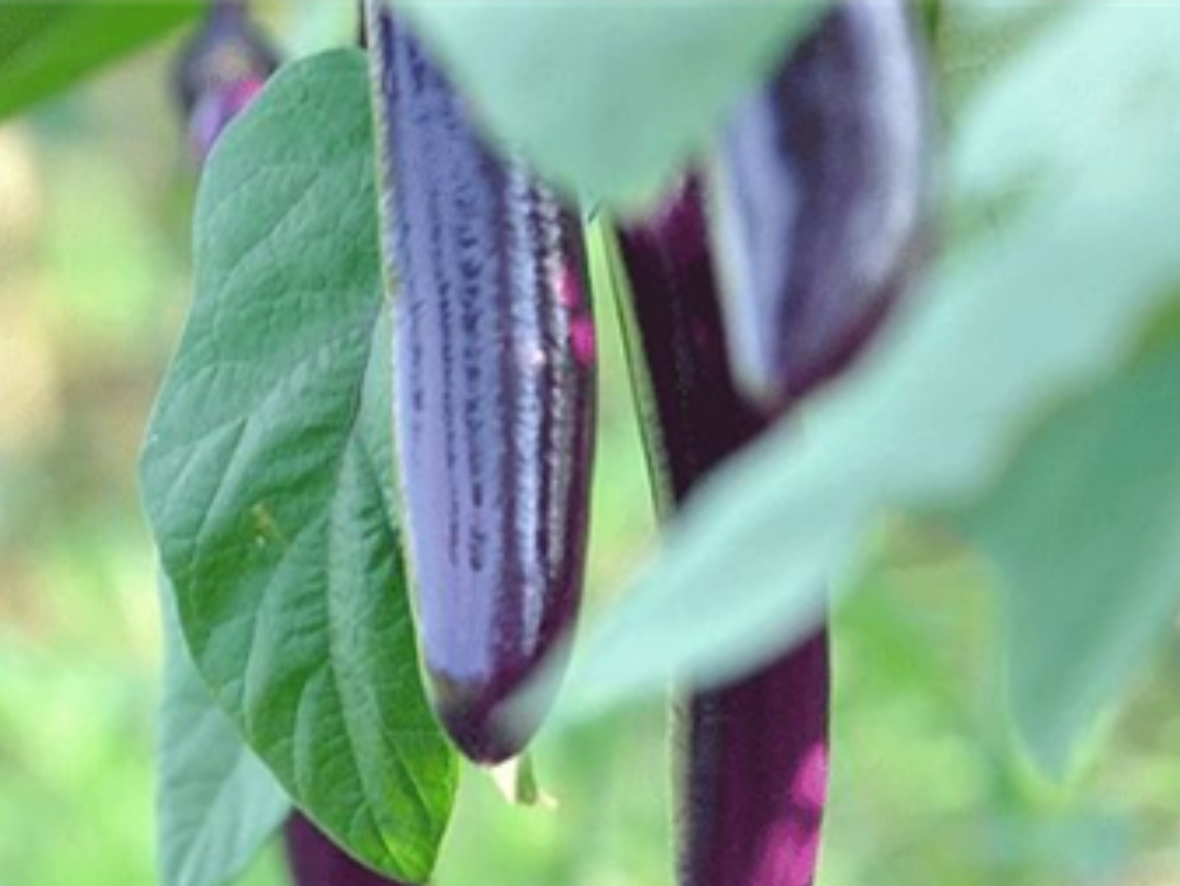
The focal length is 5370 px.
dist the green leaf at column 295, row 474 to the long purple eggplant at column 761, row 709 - 0.122 m
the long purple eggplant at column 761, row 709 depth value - 1.125 m
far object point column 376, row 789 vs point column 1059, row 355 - Point column 376, row 789
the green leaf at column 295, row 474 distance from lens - 1.177 m
